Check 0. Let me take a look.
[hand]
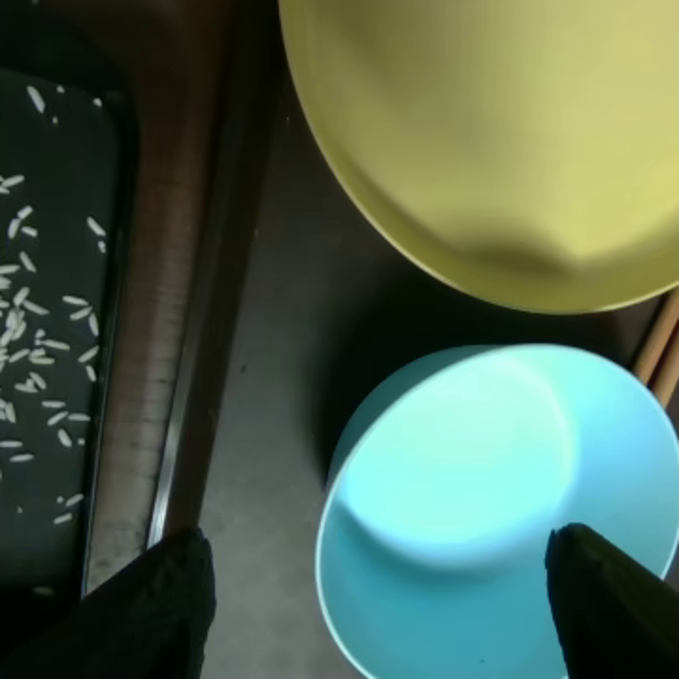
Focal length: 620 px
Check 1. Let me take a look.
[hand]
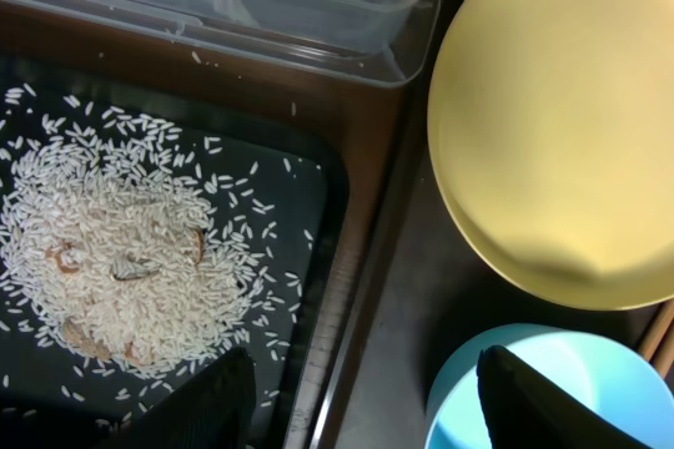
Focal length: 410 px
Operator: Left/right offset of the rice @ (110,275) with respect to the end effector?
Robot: left by 4.8 inches
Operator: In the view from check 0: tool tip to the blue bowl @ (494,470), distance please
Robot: about 5.6 inches
